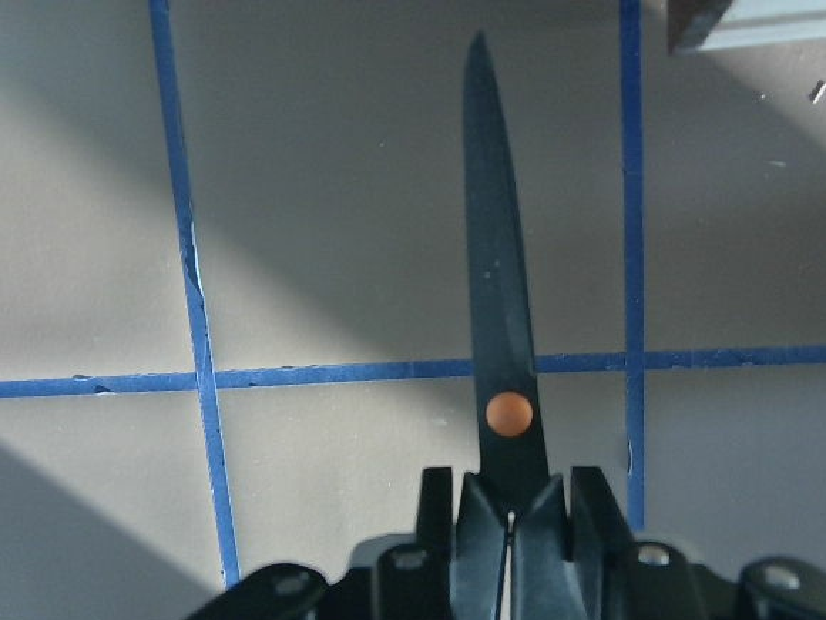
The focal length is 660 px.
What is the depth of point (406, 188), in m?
0.336
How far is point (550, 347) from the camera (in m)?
0.346
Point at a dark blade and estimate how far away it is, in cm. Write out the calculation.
Pixel: (514, 462)
Edge pixels: (468, 60), (518, 509)
Apparent size = sqrt((518 - 468)^2 + (509 - 60)^2) = 452 px
Physical size: about 10.2 cm
Depth = focal length * physical size / apparent size = 660 * 10.2 / 452 = 14.9 cm
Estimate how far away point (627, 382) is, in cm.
34.8
